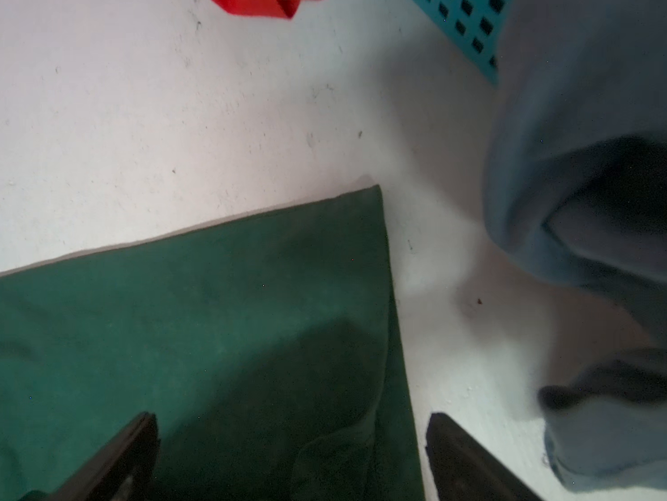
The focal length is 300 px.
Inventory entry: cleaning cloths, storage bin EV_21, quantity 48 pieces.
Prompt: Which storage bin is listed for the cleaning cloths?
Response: The cleaning cloths are listed in storage bin EV_21.

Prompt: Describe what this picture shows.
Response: A green cloth lies on a speckled white surface between two dark gripper fingers, with bunched grey-blue fabric on the right and bits of a red item and a teal perforated object at the top.

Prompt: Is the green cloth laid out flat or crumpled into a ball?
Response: Mostly laid out flat

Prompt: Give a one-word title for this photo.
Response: Fabrics

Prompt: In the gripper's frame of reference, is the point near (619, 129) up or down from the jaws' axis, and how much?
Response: Up: 3 in.

